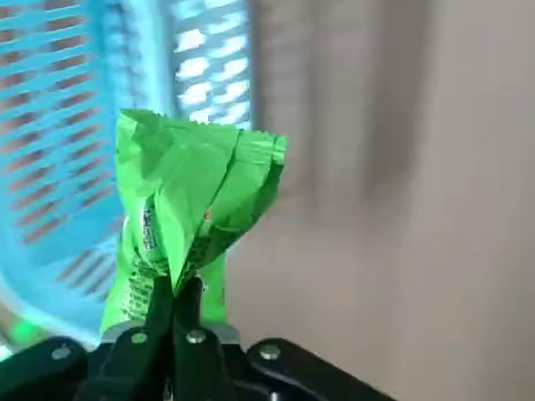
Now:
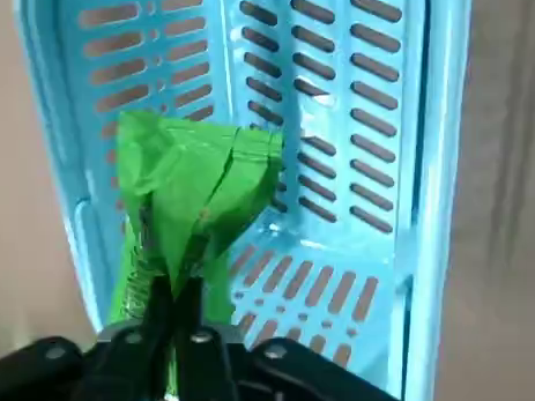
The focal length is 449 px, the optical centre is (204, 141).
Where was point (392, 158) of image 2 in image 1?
hidden
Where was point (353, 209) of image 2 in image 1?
hidden
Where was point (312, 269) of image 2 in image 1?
hidden
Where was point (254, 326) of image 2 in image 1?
hidden
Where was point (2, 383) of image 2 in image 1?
on the gripper
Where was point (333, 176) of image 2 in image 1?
hidden
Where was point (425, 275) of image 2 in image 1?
hidden
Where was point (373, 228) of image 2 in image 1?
hidden
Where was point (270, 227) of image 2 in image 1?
hidden
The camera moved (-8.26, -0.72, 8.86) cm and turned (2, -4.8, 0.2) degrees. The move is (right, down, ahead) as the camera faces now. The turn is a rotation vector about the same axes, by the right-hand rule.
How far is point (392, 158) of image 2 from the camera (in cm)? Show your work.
In image 1: hidden, so can't triangulate
Estimated depth ~ 35.1 cm
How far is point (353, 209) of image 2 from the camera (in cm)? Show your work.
In image 1: hidden, so can't triangulate
Estimated depth ~ 38.5 cm
